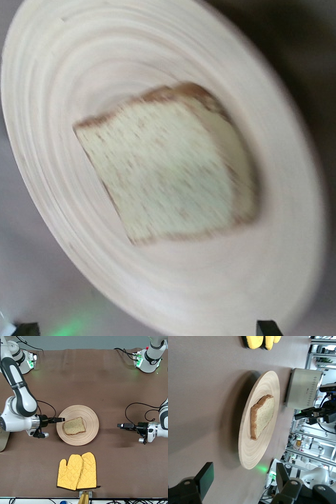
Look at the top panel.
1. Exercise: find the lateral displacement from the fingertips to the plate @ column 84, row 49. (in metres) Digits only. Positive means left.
0.051
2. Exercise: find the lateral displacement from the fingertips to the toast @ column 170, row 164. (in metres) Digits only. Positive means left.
-0.011
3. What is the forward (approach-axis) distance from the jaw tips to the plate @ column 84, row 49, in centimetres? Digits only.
12.0
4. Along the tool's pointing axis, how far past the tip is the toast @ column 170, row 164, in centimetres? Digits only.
10.6
